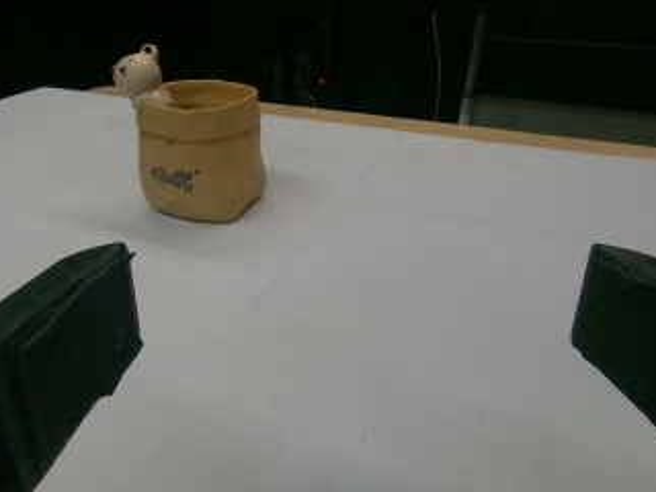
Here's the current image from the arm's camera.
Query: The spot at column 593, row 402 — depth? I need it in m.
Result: It's 0.18 m away.
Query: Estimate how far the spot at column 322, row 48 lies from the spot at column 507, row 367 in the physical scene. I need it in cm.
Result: It comes to 197 cm.
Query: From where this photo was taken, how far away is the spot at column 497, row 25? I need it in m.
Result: 1.47 m.
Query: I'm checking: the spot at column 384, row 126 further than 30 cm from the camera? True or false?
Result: true
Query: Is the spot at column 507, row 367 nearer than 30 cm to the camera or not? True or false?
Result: true
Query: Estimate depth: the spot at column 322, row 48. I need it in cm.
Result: It's 194 cm away.
